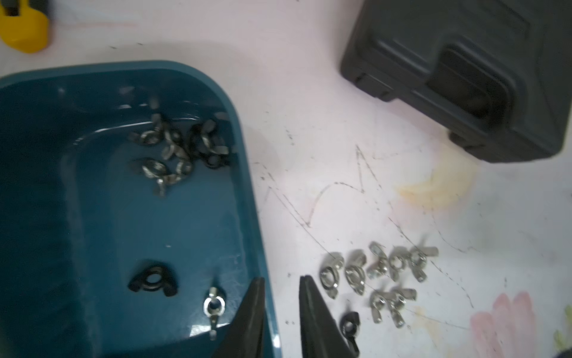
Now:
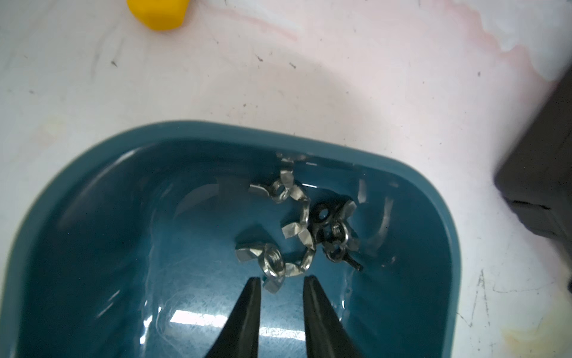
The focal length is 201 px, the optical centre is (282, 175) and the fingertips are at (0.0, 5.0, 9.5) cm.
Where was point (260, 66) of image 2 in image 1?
[115, 52]
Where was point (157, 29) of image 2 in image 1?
[31, 51]
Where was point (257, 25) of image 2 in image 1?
[104, 26]
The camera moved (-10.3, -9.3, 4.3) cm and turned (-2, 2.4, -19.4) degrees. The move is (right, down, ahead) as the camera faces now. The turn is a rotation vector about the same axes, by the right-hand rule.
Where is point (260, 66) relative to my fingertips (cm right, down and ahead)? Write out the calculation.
In image 1: (115, 52)
Lens distortion: small
Corrected for the turn = (115, 52) rotated by (2, -2.4, 19.4) degrees = (151, -15)
Shift in x = 151 - 260 = -109 px
Pixels from centre = 151 - 282 = -131 px
Depth = (focal length * move right - pixels from centre * move ahead) / shift = (201 * (-10.3) - (-131) * 4.3) / (-109) = (-2070.3 - (-563.3)) / (-109) = -1507 / (-109) = 13.8 cm
Right of the camera ≈ -1.5 cm
Down from the camera ≈ -7.0 cm
From the fingertips = (right, down, depth) - fingertips = (-1.5, -7.0, 13.8) - (0.0, 5.0, 9.5) = (-1.5, -12.0, 4.3) cm
Between the fingers? no
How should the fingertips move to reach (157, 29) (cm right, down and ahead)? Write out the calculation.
In image 1: (31, 51)
Lens distortion: small
Corrected for the turn = (31, 51) rotated by (2, -2.4, 19.4) degrees = (63, -51)
Shift in x = 63 - 157 = -94 px
Pixels from centre = 63 - 282 = -219 px
Depth = (focal length * move right - pixels from centre * move ahead) / shift = (201 * (-10.3) - (-219) * 4.3) / (-94) = (-2070.3 - (-941.7)) / (-94) = -1128.6 / (-94) = 12.0 cm
Right of the camera ≈ -7.5 cm
Down from the camera ≈ -8.2 cm
From the fingertips = (right, down, depth) - fingertips = (-7.5, -8.2, 12.0) - (0.0, 5.0, 9.5) = (-7.5, -13.2, 2.5) cm
Between the fingers? no
